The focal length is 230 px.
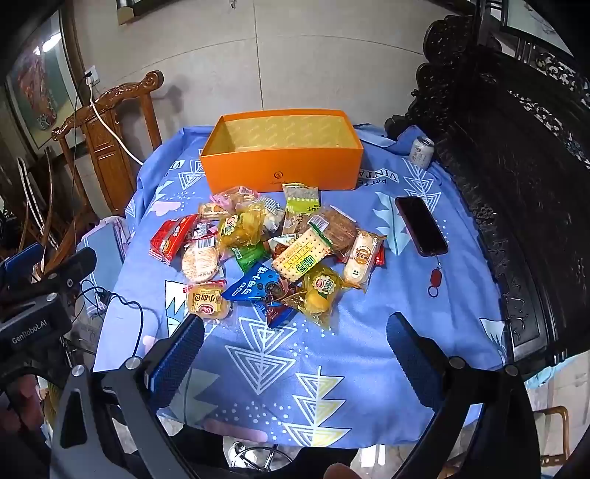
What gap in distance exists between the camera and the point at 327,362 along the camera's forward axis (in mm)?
305

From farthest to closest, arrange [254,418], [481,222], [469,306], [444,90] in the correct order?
[444,90]
[481,222]
[469,306]
[254,418]

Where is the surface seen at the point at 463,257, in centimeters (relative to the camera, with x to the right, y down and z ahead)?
(35.6, 1.5, 38.9)

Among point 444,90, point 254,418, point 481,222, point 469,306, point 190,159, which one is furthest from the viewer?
point 190,159

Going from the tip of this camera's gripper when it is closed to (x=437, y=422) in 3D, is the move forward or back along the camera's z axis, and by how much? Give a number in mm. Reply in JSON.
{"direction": "back", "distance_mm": 89}

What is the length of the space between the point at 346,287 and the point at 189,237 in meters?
0.309

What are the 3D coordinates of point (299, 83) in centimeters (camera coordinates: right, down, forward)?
(1.1, -49.5, 53.9)

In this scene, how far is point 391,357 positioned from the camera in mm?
302

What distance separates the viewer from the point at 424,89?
427 millimetres

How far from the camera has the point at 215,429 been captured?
24.2 centimetres

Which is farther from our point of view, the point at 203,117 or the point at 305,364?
the point at 203,117

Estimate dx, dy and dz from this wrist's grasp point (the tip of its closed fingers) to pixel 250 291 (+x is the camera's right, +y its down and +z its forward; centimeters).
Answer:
(-7.0, 2.4, 20.3)

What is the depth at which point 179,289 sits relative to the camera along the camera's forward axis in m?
0.376

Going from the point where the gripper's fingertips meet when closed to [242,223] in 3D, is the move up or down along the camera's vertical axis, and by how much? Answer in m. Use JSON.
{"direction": "up", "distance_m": 0.078}

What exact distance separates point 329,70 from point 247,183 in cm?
42.2

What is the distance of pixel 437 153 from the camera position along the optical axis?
52.1 centimetres

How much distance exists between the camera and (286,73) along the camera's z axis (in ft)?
1.680

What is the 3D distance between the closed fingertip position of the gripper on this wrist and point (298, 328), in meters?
0.217

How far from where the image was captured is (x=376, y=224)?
17.38 inches

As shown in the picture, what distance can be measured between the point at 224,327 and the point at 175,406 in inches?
6.43

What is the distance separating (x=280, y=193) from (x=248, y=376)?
1.238ft

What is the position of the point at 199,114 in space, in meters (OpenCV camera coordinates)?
(-0.330, -0.467, 0.622)

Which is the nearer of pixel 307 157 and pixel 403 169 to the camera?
pixel 307 157

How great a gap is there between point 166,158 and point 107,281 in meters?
0.478

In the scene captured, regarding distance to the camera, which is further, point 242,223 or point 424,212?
point 424,212

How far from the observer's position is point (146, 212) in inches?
19.22

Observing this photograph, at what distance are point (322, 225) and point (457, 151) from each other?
46.7 centimetres
